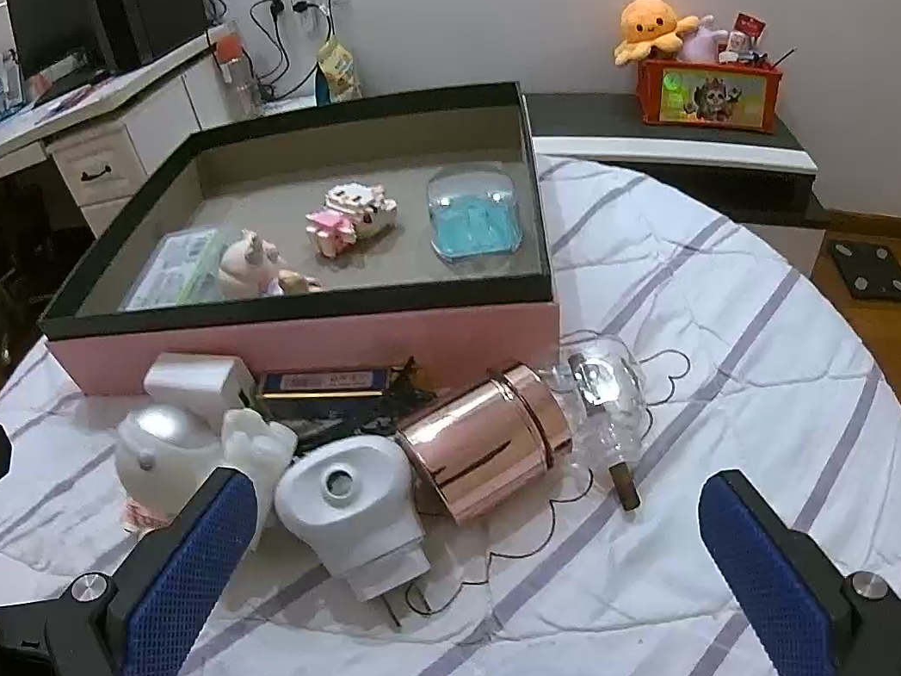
Operator: To tow the copper cylinder @ (501, 435) farther from the yellow toy, which way should the robot drag it, left or right?
A) left
B) right
Robot: A) left
Operator: Picture this frame reflected across its vertical center line. On which side of the yellow toy, left or right, does the copper cylinder @ (501, 435) land?
A) right
B) left
Robot: A) right
Operator: With a gradient filter shading the upper part of the frame, which of the copper cylinder @ (501, 435) or the yellow toy receives heavier shading?
A) the yellow toy
B) the copper cylinder
Robot: A) the yellow toy
Operator: To focus on the yellow toy instead of the copper cylinder @ (501, 435), should a photographer set the lens farther or nearer?
A) nearer
B) farther
Robot: B) farther
